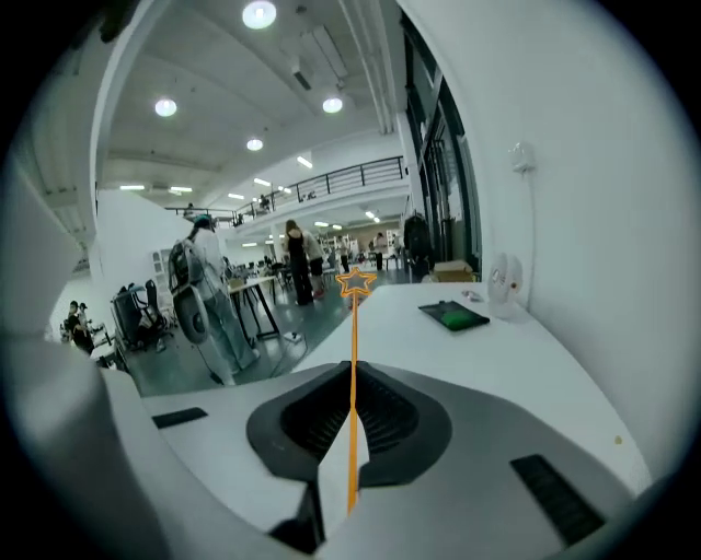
What distance is the surface at (x=249, y=164) from the camera at, in meters? Digits only.
Answer: 4.28
What distance is the surface at (x=291, y=326) from the camera at, in meters? Digits only.
Answer: 2.31
What distance is the surface at (x=286, y=135) from the camera at, in meters? Digits only.
Answer: 3.81
What distance is the surface at (x=231, y=163) from the camera at, in meters? Digits only.
Answer: 4.12
What distance is the surface at (x=371, y=231) from the camera at, in meters? Digits only.
Answer: 5.26
